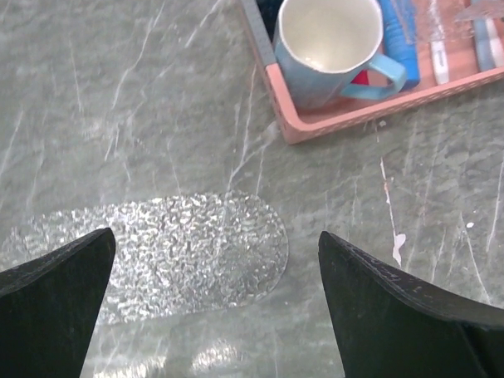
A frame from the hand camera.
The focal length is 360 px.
Prompt: I'm trying to figure out the layout here. Is the grey strip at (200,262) on the left or the right of the light blue mug in the photo?
Response: left

Prompt: Which vertical direction in the image is the grey strip from the light blue mug? Answer up or down.
Response: down

